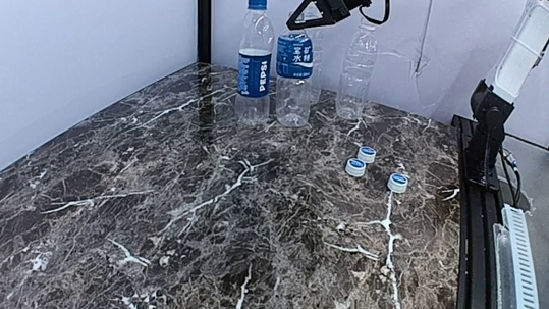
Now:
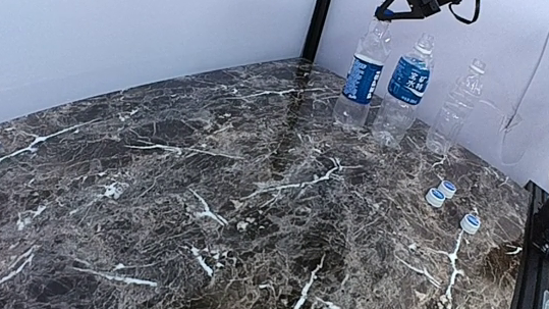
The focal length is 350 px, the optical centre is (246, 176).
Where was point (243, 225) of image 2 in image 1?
[166, 260]
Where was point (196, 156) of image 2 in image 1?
[107, 203]
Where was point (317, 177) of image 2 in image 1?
[229, 187]
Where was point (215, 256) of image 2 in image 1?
[145, 299]
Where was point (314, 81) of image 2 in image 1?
[212, 83]
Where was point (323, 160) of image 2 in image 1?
[232, 166]
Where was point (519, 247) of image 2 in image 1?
[456, 188]
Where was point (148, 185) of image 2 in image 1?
[69, 247]
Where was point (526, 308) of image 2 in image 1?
[476, 249]
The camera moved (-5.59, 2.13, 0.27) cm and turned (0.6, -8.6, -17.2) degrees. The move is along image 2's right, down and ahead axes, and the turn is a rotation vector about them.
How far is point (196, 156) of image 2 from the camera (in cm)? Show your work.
Same point in image 1: (107, 203)
Lens distortion: too large to triangulate
Depth ~ 48.0 cm
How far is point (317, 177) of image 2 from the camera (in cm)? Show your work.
Same point in image 1: (229, 187)
Lens distortion: small
Corrected for the turn = (229, 187) rotated by (-0.6, 8.6, 17.2) degrees = (278, 193)
Shift in x = 278 - 317 = -39 px
Pixels from centre = 278 - 246 = 32 px
Depth = (focal length * move right - pixels from centre * move ahead) / shift = (350 * (-5.59) - 32 * 0.27) / (-39) = (-1956.5 - 8.64) / (-39) = -1965.14 / (-39) = 50.4 cm
